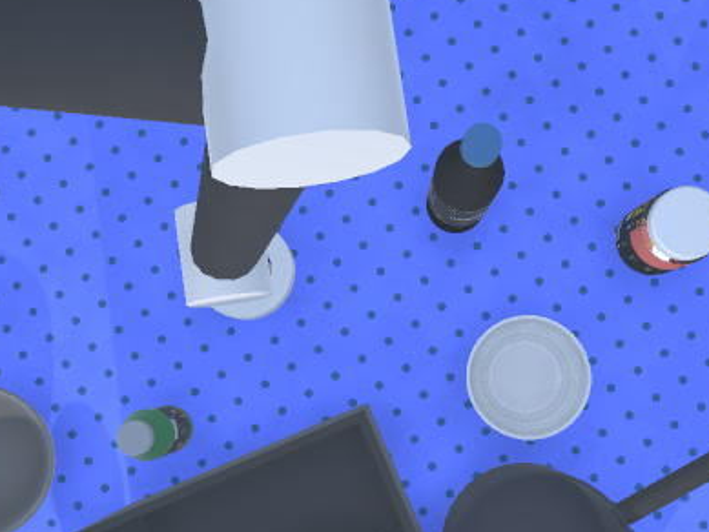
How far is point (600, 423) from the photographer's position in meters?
0.832

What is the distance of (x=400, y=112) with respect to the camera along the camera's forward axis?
0.302 metres

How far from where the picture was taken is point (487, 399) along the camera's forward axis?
0.828 metres

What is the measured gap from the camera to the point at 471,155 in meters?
0.635

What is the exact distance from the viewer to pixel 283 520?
0.827m

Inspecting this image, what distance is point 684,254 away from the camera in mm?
742

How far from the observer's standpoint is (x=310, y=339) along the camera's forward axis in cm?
85.2

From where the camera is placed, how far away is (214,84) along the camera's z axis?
29.7 centimetres
